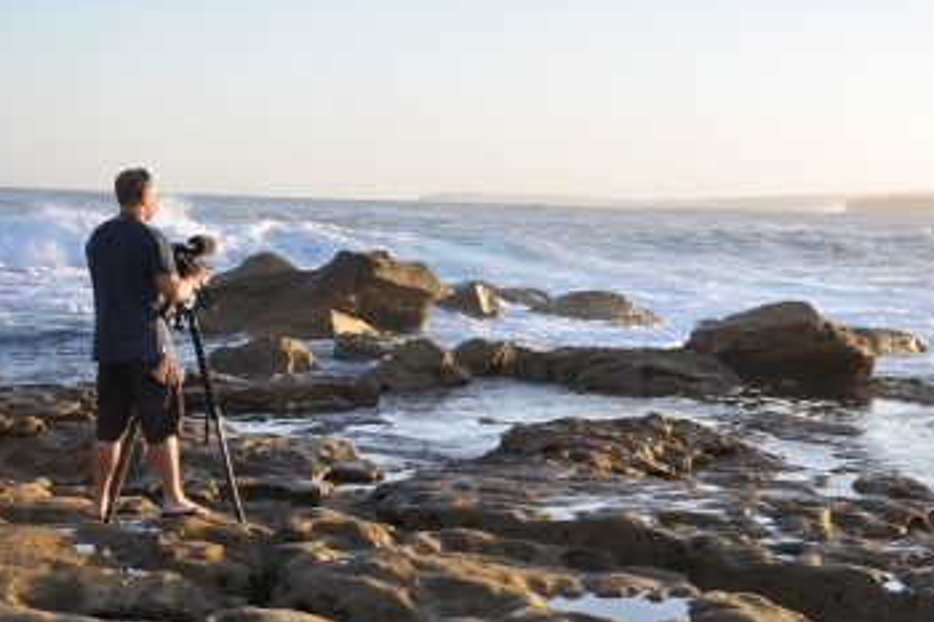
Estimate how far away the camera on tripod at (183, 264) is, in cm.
644.5
